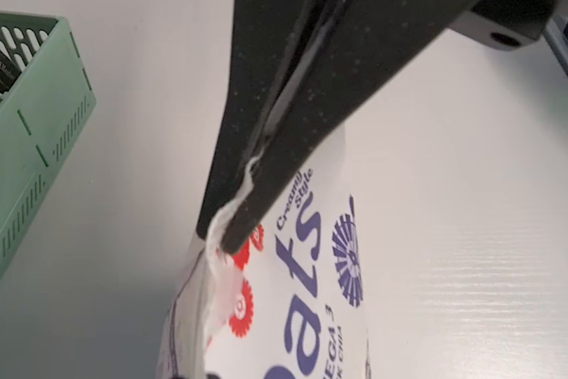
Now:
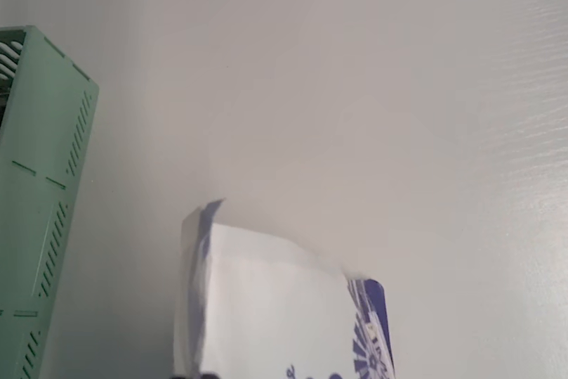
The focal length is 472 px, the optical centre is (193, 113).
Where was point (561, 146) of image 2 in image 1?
[476, 205]
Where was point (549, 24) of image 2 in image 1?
[468, 120]
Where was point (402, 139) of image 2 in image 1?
[350, 182]
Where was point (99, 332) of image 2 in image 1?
[44, 306]
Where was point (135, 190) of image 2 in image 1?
[109, 189]
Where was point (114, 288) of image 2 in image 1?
[69, 268]
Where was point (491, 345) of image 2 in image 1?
[415, 355]
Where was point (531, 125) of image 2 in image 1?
[454, 186]
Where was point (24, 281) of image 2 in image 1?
out of view
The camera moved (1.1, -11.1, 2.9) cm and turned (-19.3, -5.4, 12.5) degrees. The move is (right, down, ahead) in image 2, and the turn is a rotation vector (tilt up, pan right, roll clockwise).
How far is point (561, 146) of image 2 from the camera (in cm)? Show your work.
Match in image 1: (476, 205)
Lens distortion: small, but non-square pixels can throw off triangulation
Estimated depth ≈ 26.8 cm
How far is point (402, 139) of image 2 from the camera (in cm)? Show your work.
Match in image 1: (350, 182)
Lens distortion: small
Without the rotation = (350, 182) rotated by (19.3, 5.4, -12.5) degrees = (399, -21)
Disparity in y = -21 - 139 = -160 px
Pixels from centre = -21 - 113 = -134 px
Depth = (focal length * move down - pixels from centre * move ahead) / disparity = (472 * (-11.1) - (-134) * 2.9) / (-160) = (-5239.2 - (-388.6)) / (-160) = -4850.6 / (-160) = 30.3 cm
